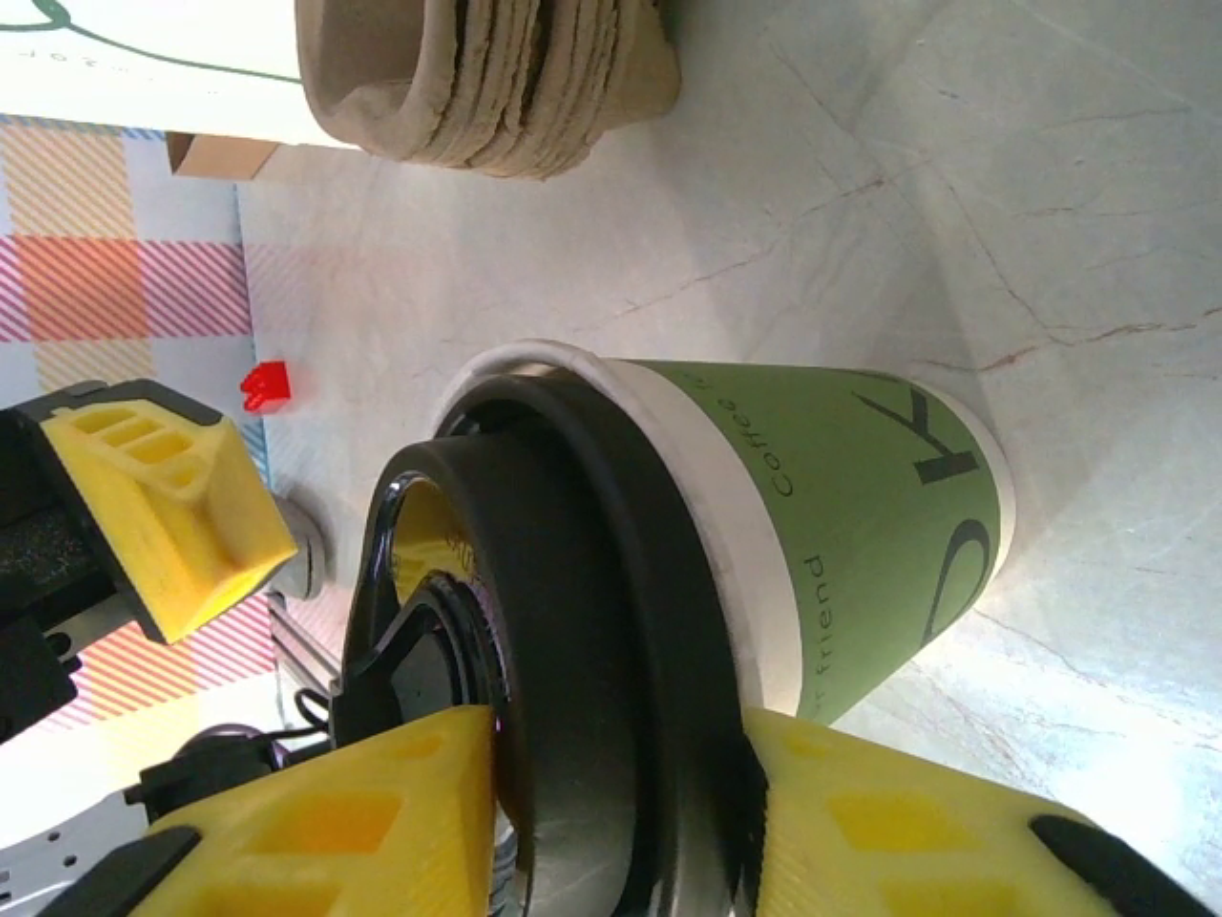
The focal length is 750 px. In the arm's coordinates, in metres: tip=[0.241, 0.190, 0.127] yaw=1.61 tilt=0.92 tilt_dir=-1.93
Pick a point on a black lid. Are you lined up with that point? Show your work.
Black lid: pixel (573, 633)
Going straight down, the gripper lands at: (914, 612)
Gap right in the picture ≈ 0.004 m
Gap up in the picture ≈ 0.018 m (as if seen from straight overhead; perspective puts the point's pixel below the landing spot)
Picture right, in the arm's axes = (cos(yaw), sin(yaw)) = (cos(1.61), sin(1.61)) = (-0.039, 0.999)
Picture up, in the arm's axes = (-sin(yaw), cos(yaw)) = (-0.999, -0.039)
Move = gap right * picture right + gap up * picture up = 0.004 * (-0.039, 0.999) + 0.018 * (-0.999, -0.039) = (-0.018, 0.003) m
New position = tip + move = (0.241, 0.190) + (-0.018, 0.003) = (0.223, 0.193) m
Distance to move = sqrt((-0.018)^2 + 0.003^2) = 0.018 m
Lined up (within 0.02 m)? 0.018 < 0.02, so yes
